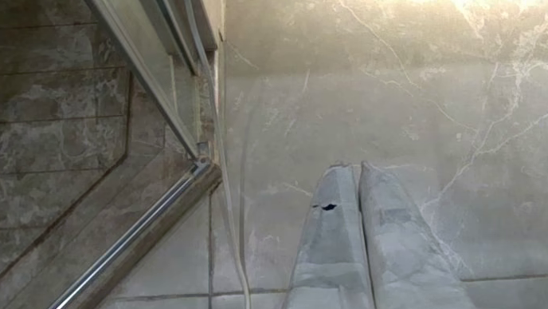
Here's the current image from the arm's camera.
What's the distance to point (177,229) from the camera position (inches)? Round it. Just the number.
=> 26
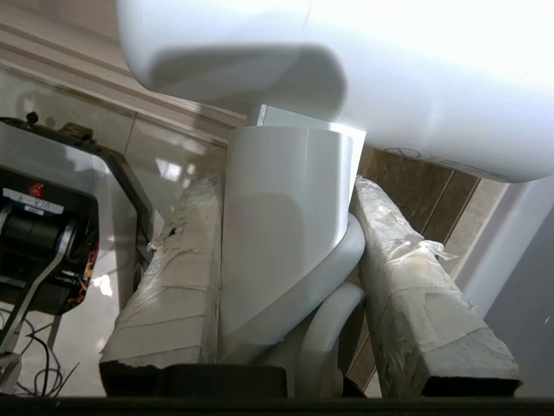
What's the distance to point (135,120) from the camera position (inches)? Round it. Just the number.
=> 36
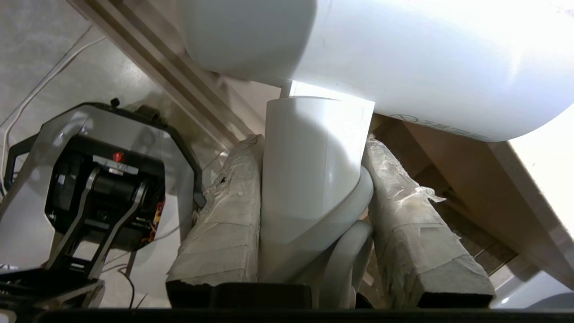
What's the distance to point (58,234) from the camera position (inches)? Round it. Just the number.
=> 31
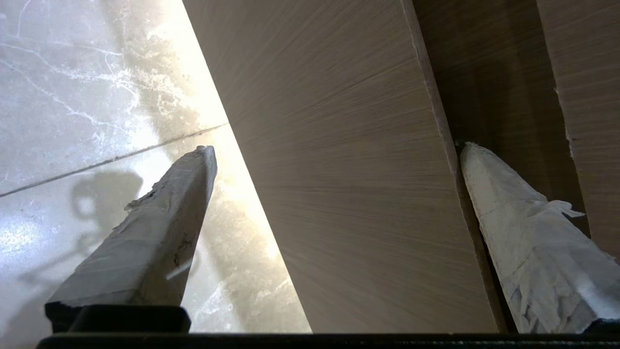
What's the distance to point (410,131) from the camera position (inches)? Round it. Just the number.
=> 5
